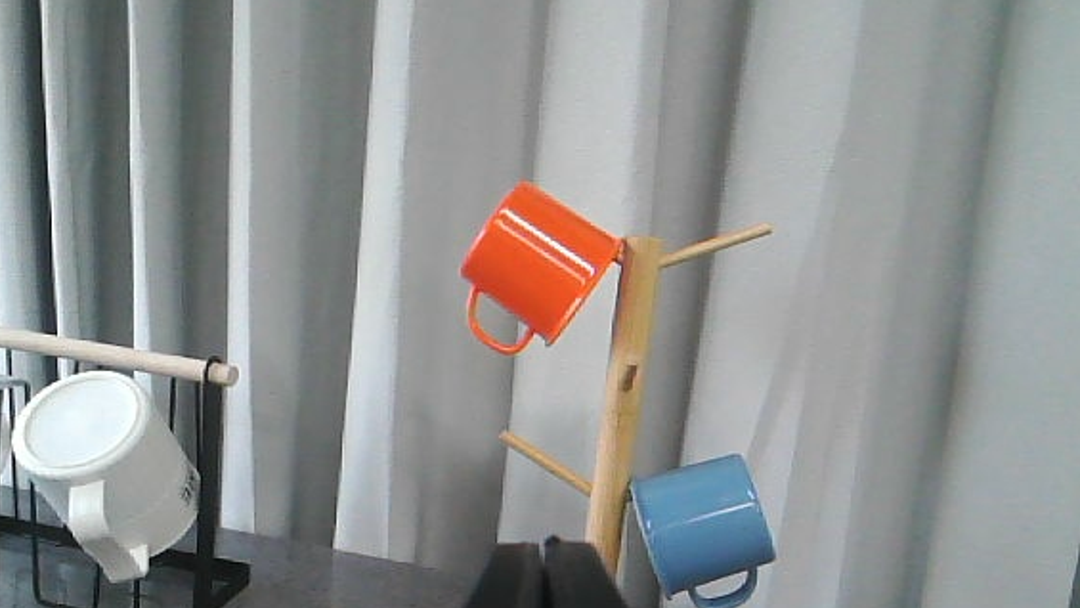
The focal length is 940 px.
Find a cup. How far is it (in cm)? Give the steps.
Pixel: (538, 257)
Edge pixels: (477, 239), (578, 309)
Size in pixels = sqrt((578 - 477)^2 + (309 - 239)^2) = 123 px
Real size: about 6.7 cm
Distance from the camera = focal length * real size / size in pixels = 940 * 6.7 / 123 = 51.2 cm
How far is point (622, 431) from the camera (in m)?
0.54
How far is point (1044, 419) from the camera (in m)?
0.62
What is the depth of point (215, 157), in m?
0.77
